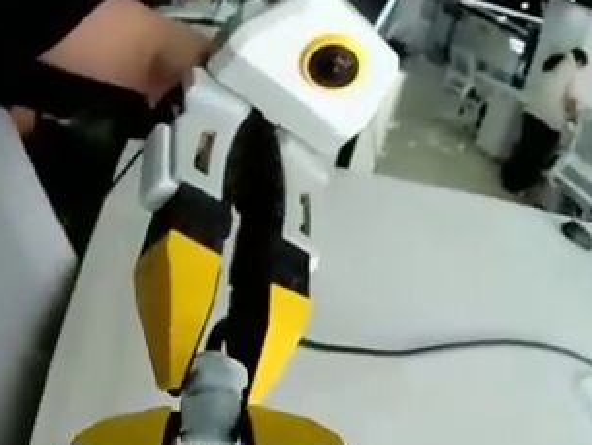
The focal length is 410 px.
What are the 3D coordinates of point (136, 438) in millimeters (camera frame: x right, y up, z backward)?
(-35, -52, -83)

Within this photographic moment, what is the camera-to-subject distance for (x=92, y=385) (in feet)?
0.85

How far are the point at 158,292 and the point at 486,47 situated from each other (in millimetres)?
5584

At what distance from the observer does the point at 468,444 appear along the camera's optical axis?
311mm

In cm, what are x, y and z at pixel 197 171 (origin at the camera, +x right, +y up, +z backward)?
(-3.6, 1.8, -14.6)

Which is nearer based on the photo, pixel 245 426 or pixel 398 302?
pixel 245 426

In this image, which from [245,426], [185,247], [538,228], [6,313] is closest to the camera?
[245,426]

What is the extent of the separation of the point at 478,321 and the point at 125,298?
0.40 meters

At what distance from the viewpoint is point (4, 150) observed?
27.4 centimetres

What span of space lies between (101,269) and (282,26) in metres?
0.30

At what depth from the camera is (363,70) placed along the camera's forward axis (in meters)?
0.16

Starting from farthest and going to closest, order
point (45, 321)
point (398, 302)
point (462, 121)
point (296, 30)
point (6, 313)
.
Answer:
point (462, 121) > point (398, 302) > point (45, 321) > point (6, 313) > point (296, 30)

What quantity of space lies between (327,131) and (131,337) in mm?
238

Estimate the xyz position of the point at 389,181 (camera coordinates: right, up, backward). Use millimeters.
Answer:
(168, 70, -722)

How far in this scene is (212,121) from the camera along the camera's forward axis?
0.16 metres

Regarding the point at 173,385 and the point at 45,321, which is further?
the point at 45,321

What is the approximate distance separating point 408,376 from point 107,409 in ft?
0.86

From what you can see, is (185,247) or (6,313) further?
(6,313)

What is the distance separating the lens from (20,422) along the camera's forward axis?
0.23 m

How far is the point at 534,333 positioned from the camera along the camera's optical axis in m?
0.47

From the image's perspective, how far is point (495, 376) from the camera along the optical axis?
391mm

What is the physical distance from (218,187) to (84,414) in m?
0.21

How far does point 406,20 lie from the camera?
488.2 centimetres
